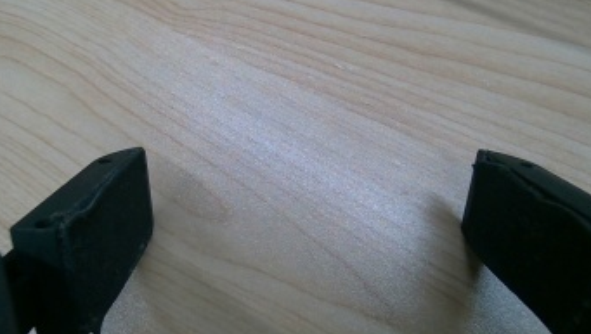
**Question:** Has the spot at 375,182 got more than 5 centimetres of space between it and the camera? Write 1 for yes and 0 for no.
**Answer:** 1

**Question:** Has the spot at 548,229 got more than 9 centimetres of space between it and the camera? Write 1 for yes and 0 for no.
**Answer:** 0

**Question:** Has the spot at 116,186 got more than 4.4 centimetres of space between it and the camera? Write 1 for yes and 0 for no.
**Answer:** 1

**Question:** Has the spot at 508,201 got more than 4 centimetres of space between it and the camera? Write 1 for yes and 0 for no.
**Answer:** 1

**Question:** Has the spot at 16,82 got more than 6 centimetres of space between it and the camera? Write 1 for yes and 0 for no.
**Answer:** 1

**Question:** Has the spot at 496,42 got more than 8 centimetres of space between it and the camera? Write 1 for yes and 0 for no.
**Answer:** 1

